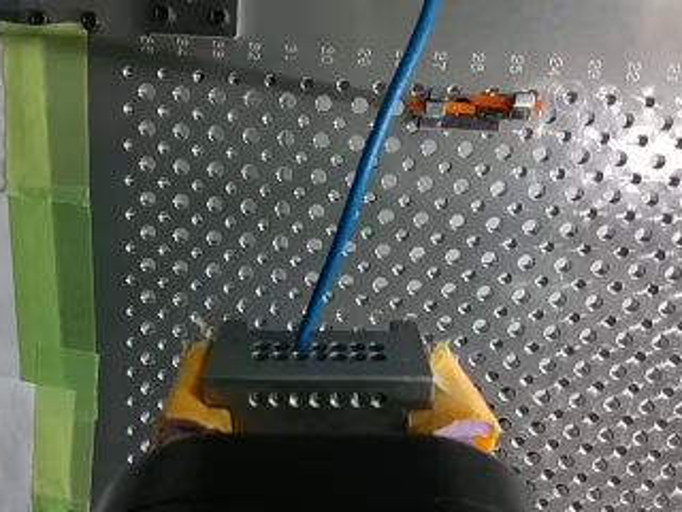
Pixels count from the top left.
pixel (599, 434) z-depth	0.390 m
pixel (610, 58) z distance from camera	0.344 m
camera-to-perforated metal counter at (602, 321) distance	0.374 m
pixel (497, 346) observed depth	0.383 m
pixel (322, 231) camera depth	0.371 m
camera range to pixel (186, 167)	0.367 m
